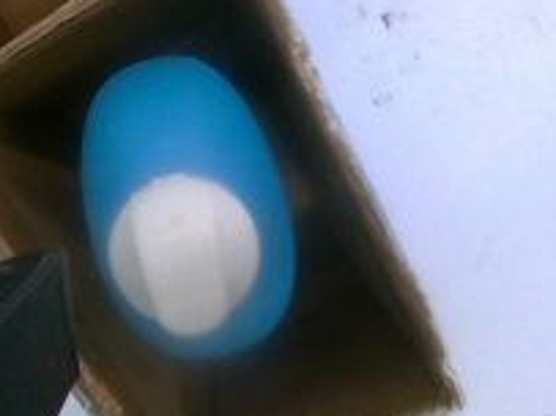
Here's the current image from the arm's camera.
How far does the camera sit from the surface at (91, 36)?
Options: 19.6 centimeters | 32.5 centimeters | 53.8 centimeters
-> 19.6 centimeters
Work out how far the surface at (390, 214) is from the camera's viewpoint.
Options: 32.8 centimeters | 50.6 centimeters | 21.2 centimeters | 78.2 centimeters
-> 32.8 centimeters
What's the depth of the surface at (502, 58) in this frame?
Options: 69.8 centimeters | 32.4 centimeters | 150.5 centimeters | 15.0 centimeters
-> 32.4 centimeters
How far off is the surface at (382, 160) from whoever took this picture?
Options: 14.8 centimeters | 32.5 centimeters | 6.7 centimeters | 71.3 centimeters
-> 32.5 centimeters
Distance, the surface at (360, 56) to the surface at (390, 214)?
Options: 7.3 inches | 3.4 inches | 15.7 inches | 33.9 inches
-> 3.4 inches
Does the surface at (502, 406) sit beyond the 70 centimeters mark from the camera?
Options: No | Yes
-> No
